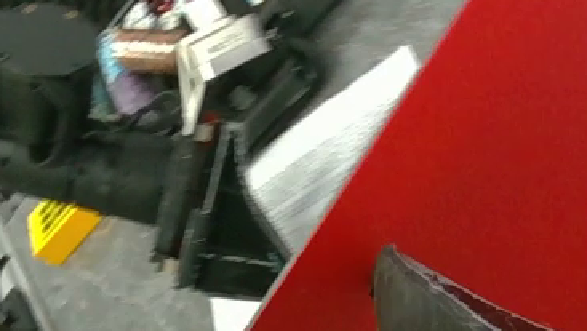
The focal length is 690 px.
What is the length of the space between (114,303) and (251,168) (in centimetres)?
17.7

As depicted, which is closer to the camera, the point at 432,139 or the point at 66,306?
the point at 432,139

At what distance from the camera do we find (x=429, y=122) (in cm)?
15.7

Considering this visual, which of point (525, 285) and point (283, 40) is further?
point (283, 40)

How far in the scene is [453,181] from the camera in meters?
0.16

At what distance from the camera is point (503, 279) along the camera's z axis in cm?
17.6

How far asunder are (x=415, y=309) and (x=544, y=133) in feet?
0.22

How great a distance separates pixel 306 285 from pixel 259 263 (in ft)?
0.85

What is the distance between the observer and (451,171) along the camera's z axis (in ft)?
0.53

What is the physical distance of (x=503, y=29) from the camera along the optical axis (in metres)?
0.16

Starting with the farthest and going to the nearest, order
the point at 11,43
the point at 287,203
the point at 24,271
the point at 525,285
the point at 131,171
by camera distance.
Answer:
the point at 24,271, the point at 287,203, the point at 131,171, the point at 11,43, the point at 525,285

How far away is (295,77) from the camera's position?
1.798 feet

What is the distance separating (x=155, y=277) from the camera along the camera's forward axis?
0.58 metres

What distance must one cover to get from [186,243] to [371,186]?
24.5 centimetres

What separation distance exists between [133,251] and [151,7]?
243mm

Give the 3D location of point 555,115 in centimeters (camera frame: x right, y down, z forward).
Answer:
(6.0, -1.1, 17.1)

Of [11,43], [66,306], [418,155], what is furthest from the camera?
[66,306]

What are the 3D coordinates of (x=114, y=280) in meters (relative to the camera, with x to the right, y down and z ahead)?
(-0.164, 0.105, 0.612)

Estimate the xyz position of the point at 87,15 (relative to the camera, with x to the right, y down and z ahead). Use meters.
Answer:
(-0.225, -0.164, 0.733)

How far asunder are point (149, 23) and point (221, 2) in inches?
3.28

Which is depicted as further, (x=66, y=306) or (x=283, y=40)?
(x=66, y=306)

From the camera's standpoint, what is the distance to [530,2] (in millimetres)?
161

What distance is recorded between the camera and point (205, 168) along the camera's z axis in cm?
39.5
